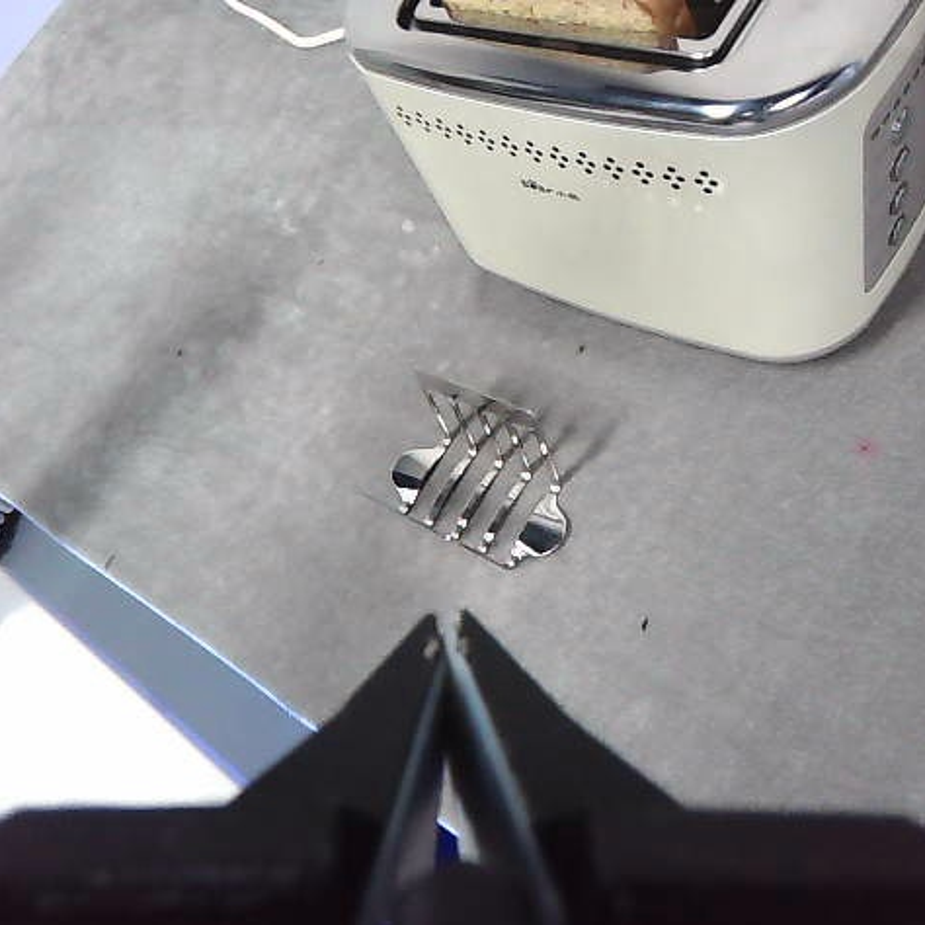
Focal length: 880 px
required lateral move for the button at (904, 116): right
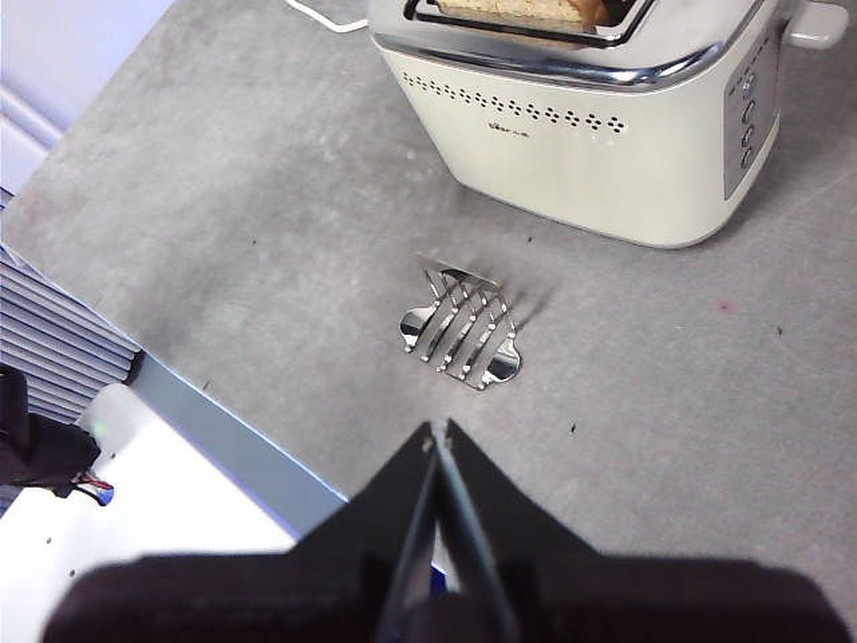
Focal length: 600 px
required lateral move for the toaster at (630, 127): right
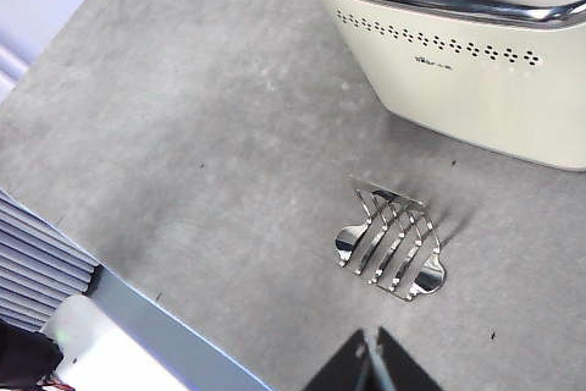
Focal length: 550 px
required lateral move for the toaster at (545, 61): right
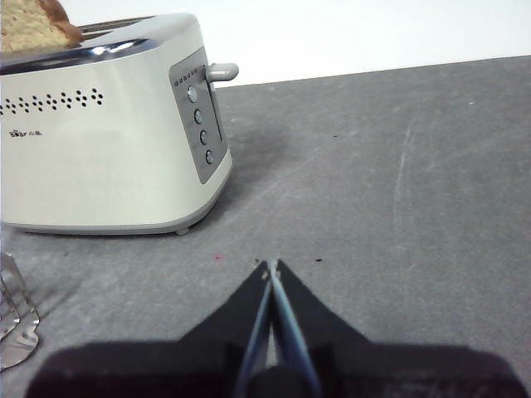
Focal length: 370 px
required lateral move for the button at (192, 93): left
